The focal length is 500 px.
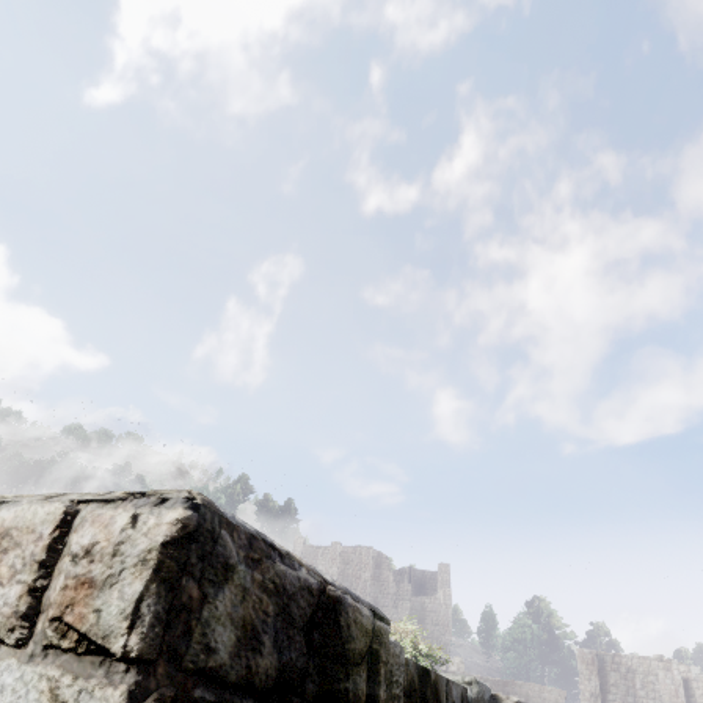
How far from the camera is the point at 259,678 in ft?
3.82

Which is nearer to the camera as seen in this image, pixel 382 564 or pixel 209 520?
pixel 209 520

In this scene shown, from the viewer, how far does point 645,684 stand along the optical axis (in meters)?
33.8

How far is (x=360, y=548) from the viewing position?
63.6m

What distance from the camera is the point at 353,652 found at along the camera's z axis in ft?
5.33

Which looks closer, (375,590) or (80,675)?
(80,675)

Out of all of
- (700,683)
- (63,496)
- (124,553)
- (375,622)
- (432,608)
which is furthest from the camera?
(432,608)

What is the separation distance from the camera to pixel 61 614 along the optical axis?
39.9 inches

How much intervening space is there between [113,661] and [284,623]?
50cm

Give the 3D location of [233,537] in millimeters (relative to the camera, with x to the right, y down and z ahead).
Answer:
(-287, 460, 1167)

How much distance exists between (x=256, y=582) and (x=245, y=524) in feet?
0.48

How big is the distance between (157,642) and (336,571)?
67.1 meters

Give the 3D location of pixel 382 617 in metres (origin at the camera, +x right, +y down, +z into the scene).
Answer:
(0.11, 1.05, 1.88)

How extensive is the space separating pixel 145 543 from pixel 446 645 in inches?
2579

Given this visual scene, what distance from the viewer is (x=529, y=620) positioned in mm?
70201

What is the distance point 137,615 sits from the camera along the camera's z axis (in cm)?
94

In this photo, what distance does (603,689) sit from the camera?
34532mm

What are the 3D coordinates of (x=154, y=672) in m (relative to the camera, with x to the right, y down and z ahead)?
(-0.37, 0.62, 0.90)

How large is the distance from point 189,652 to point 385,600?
218ft

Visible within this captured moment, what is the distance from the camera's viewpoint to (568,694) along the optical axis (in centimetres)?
7066

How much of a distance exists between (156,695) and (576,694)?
90.9 meters

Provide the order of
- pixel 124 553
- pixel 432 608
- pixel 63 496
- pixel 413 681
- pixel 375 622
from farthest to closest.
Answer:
pixel 432 608 > pixel 413 681 > pixel 375 622 > pixel 63 496 > pixel 124 553

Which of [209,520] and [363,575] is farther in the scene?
[363,575]
